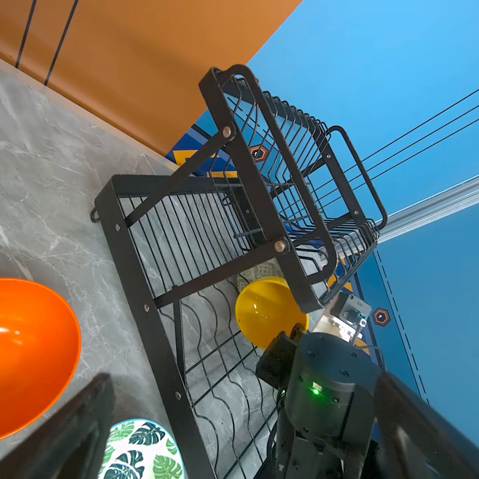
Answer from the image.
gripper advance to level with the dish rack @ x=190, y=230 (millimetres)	369
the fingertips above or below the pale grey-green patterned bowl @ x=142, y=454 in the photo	above
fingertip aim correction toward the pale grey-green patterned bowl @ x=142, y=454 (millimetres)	left 109 and down 228
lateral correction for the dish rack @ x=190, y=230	left
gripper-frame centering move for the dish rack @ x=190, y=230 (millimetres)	left 101 and down 120
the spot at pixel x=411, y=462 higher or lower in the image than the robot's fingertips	lower
